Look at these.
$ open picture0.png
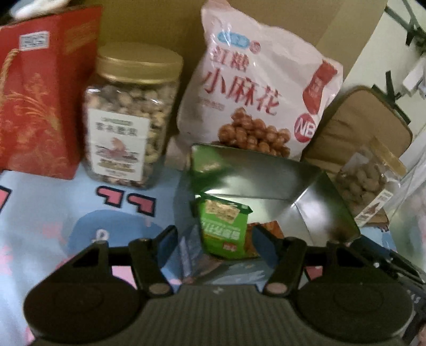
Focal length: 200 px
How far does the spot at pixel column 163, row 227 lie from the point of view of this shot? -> The spot at pixel column 163, row 227 sits about 0.208 meters away.
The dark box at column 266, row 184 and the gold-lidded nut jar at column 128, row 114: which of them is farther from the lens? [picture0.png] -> The dark box is deeper.
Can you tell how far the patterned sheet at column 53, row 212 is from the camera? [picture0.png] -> The depth is 0.161 meters.
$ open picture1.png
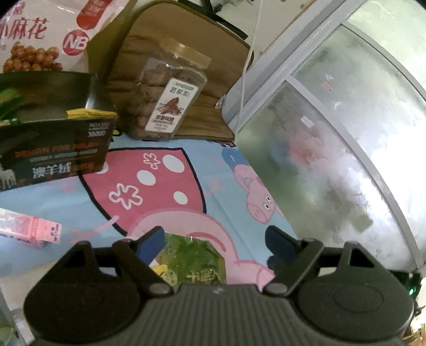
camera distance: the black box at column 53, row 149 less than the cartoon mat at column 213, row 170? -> yes
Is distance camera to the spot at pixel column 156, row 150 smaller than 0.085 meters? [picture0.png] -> no
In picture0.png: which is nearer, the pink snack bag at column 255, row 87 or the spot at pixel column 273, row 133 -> That's the pink snack bag at column 255, row 87.
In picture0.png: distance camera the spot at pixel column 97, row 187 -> I'd estimate 0.207 meters.
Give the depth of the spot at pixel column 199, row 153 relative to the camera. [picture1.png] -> Close to 0.388 meters.
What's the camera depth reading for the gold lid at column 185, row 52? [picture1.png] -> 0.237 meters from the camera.
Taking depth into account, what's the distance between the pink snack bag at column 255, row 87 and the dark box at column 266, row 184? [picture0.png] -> Roughly 0.129 meters in a straight line.
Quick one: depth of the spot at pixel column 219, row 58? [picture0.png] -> Roughly 0.186 meters.
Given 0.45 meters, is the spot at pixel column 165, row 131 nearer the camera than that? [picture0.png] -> yes
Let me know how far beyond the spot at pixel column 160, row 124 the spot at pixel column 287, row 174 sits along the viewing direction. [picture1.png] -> My estimate is 0.235 meters.
